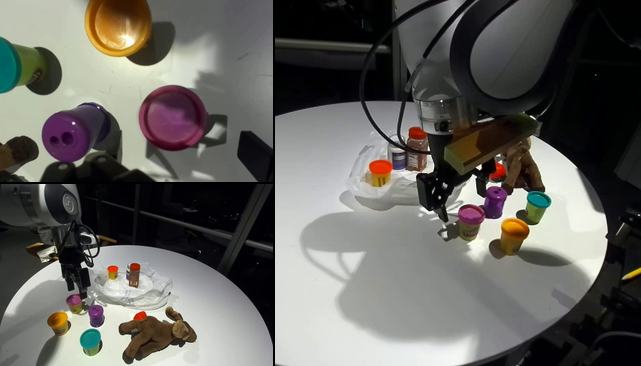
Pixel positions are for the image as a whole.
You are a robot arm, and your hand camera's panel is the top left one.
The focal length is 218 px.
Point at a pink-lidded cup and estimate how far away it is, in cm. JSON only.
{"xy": [173, 117], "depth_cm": 16.7}
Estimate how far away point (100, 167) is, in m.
0.11
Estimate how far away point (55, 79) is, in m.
0.24
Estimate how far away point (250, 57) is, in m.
0.19
